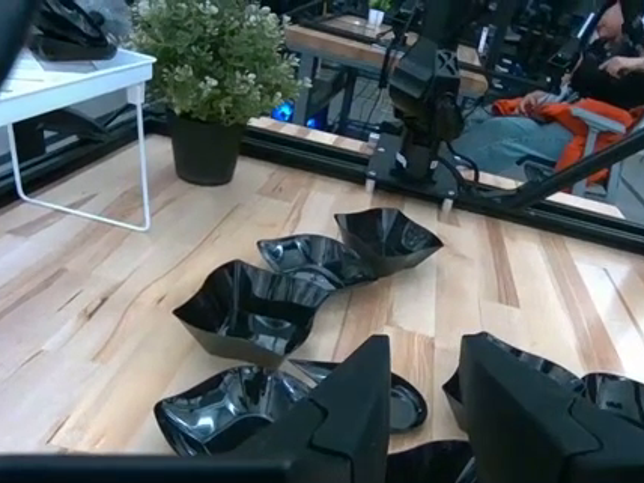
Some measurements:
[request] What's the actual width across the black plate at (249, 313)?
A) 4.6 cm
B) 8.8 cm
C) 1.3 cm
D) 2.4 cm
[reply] B) 8.8 cm
